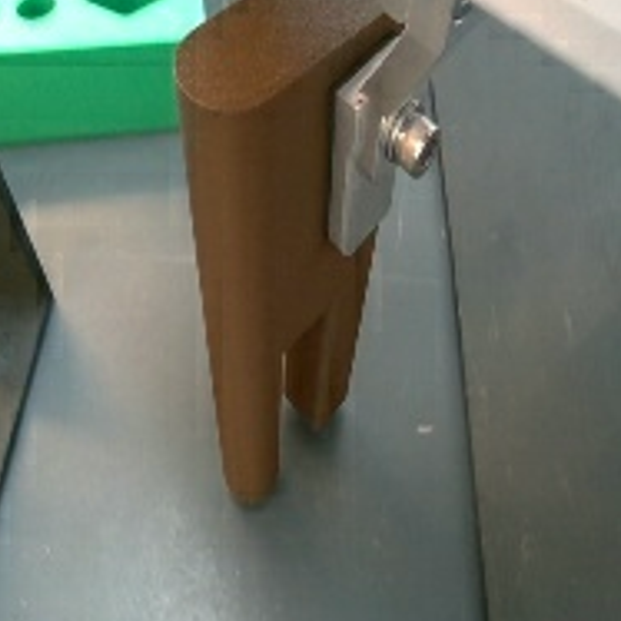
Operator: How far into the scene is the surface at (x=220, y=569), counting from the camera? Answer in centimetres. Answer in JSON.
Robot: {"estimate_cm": 22}
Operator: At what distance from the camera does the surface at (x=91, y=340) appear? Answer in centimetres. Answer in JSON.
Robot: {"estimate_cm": 25}
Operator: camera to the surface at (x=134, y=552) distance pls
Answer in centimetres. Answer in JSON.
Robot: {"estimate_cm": 22}
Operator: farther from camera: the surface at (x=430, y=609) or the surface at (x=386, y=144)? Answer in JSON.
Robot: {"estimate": "surface at (x=430, y=609)"}
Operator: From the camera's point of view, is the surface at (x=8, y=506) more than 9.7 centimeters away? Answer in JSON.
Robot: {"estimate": true}
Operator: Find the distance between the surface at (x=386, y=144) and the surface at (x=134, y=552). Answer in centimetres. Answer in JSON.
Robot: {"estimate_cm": 17}
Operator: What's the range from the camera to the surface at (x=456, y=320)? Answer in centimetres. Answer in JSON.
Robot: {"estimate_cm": 28}
